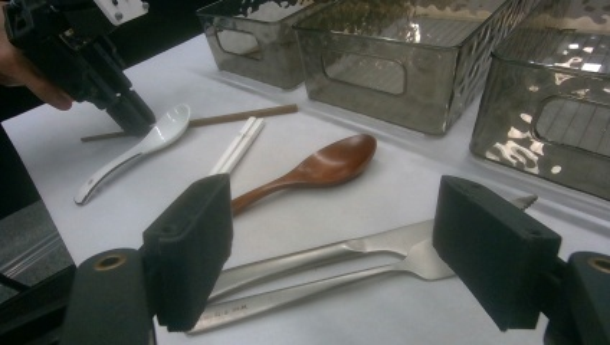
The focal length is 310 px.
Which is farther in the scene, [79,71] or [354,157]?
[79,71]

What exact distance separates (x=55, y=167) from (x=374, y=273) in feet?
1.107

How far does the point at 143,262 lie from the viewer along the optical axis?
0.066m

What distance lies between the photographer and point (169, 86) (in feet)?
1.382

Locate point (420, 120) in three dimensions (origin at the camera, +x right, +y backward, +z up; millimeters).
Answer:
(94, -253, 43)

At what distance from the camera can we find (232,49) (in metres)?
0.384

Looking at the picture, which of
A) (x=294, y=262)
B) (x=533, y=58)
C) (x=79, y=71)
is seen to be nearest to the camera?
(x=294, y=262)

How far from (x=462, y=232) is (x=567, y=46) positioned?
1.233ft

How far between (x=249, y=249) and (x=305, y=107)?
0.565ft

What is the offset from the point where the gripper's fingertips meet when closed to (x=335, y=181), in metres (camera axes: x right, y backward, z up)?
(0.014, -0.116, 0.000)

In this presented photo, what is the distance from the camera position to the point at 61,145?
13.87 inches

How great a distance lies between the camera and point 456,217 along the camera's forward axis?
0.085 meters

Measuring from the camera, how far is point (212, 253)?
0.082 m

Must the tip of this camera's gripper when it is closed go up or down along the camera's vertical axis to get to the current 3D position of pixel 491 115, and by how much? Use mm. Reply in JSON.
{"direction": "up", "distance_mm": 44}

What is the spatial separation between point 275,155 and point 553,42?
328 millimetres

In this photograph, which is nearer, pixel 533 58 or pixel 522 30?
pixel 522 30

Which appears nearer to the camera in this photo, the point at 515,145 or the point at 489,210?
the point at 489,210

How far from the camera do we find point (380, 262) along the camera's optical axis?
18.5 centimetres

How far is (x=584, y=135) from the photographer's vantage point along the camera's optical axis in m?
0.173

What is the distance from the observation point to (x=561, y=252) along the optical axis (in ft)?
0.566

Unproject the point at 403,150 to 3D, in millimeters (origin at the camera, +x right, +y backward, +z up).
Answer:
(81, -254, 18)

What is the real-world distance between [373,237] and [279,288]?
6.5cm

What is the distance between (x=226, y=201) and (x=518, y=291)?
76mm

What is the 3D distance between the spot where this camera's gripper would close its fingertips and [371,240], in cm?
9.6

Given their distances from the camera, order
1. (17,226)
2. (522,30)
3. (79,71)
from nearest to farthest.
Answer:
(522,30)
(79,71)
(17,226)

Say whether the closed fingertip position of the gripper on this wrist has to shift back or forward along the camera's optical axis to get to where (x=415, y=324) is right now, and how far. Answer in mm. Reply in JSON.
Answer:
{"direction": "forward", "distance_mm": 46}

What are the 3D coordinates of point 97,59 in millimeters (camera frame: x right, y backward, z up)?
(-198, -296, 108)
